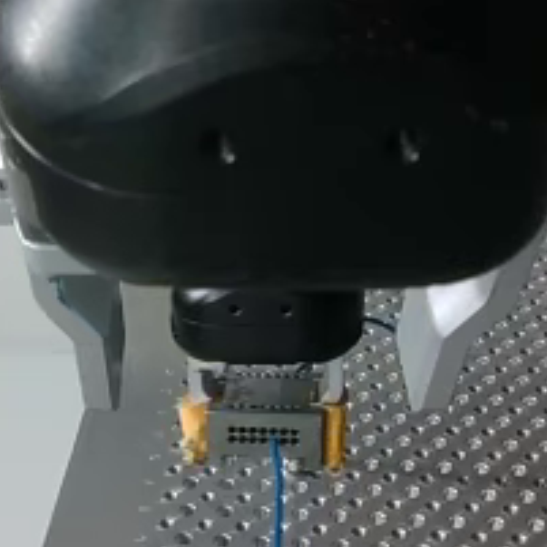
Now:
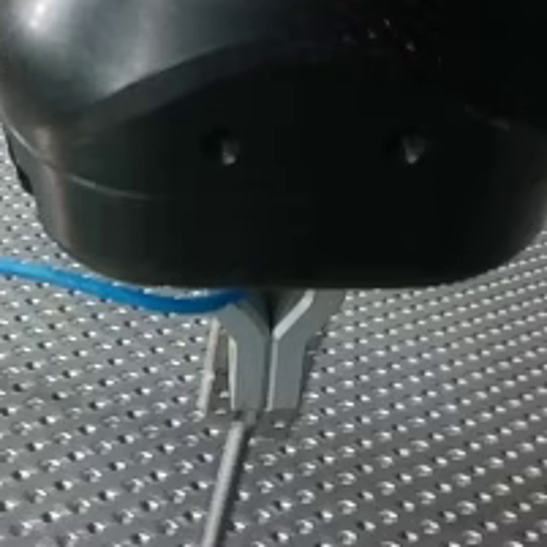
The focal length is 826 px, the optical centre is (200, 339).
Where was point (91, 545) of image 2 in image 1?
out of view
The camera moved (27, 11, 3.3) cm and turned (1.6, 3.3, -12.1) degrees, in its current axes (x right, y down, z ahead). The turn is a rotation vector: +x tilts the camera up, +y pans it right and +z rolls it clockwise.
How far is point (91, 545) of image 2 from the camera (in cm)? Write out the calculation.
Match in image 1: out of view, so can't triangulate
Depth by eye ≈ 34.9 cm
